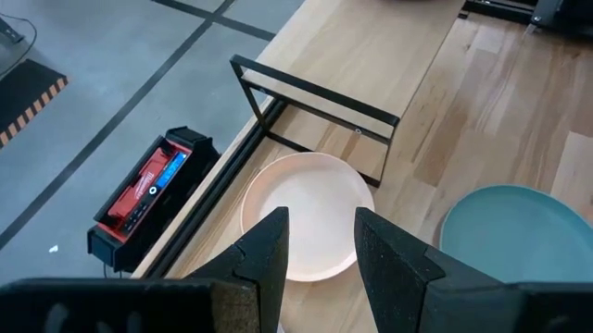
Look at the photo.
**Question:** In comparison with the blue plate @ 513,232, is the pale pink plate @ 309,181 positioned left or right in the photo? Format: JSON
**Answer:** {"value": "left"}

**Question:** Assuming the pale pink plate @ 309,181 stays put, should the blue plate @ 513,232 be carried down or up in the picture to reach it? Format: JSON
**Answer:** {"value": "up"}

